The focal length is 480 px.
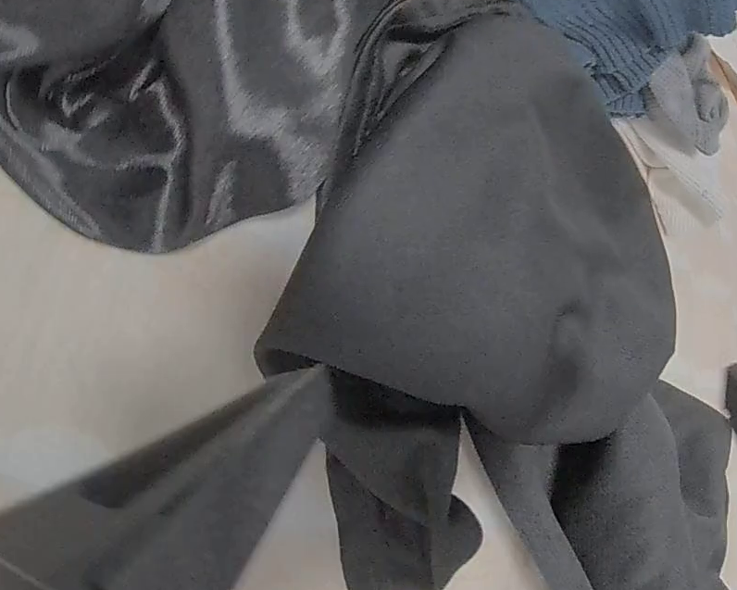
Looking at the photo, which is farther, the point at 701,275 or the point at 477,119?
the point at 701,275

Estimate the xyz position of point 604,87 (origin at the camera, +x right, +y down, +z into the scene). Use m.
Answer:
(0.143, -0.125, 0.252)

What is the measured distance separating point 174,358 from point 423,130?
0.09 metres

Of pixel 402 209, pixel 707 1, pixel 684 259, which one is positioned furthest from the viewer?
pixel 684 259

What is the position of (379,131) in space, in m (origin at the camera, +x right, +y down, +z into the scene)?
(0.002, -0.047, 0.136)

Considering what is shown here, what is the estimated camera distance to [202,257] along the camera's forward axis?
134 millimetres

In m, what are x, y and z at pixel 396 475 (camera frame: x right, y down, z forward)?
(0.006, 0.051, 0.140)

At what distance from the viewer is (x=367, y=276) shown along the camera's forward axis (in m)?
0.13

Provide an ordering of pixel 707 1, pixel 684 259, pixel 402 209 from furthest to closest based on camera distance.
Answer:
pixel 684 259
pixel 707 1
pixel 402 209

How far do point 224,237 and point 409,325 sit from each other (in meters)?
0.06

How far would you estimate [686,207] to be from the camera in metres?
0.28

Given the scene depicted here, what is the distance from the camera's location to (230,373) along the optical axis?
13.5 cm

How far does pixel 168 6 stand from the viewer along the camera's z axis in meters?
0.09

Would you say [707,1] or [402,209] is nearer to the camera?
[402,209]

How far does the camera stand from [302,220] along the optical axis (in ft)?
0.49

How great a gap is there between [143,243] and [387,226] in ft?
0.21

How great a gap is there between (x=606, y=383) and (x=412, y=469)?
6.6cm

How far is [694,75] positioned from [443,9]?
0.18 metres

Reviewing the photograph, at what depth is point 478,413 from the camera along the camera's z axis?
0.465ft

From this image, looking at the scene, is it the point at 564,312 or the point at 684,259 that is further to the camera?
the point at 684,259

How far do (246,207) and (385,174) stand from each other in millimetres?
38

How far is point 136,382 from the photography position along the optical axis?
12.2 centimetres

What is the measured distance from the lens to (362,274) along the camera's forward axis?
0.13 m
